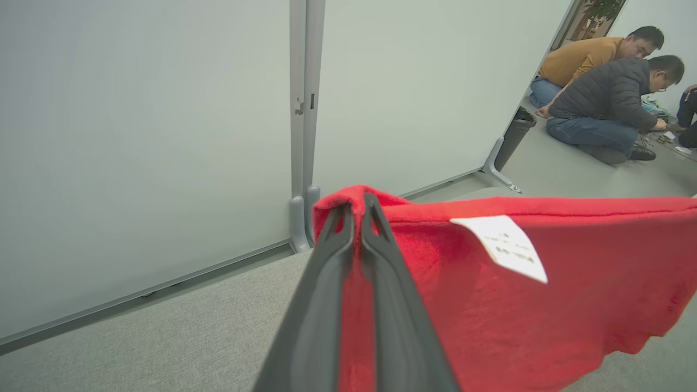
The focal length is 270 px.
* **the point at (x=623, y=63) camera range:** 1.37 meters
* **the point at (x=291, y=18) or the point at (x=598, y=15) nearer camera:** the point at (x=291, y=18)
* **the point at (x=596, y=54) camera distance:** 1.64 meters
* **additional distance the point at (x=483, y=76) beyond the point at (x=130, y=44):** 0.44 meters
